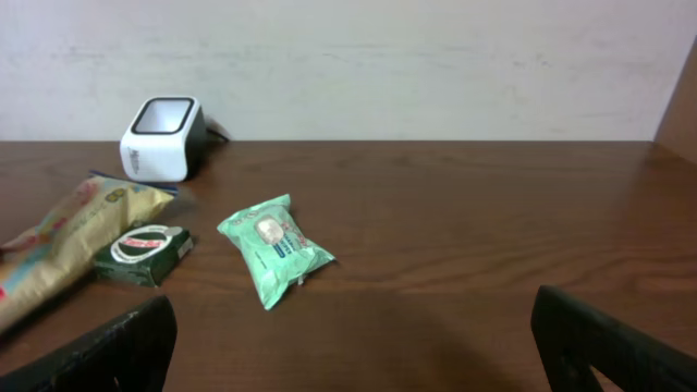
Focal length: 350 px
After img = np.flipud(img), which side of the yellow wipes pack is the white barcode scanner on, left or right?

Right.

With two side-by-side cameras at this spot, which would have the bigger pixel offset between views: the mint-green packet at (x=281, y=255) or the white barcode scanner?

The mint-green packet.

Would the white barcode scanner need a longer hook than the mint-green packet at (x=281, y=255) to pull it in to the camera?

Yes.

If I flick the white barcode scanner sideways toward whichever left-or-right border of the image is closest, does it go left or right?

Left.

Should a gripper that must stay clear of the yellow wipes pack avoid moving right from the mint-green packet at (x=281, y=255), as seen by the camera?

No.

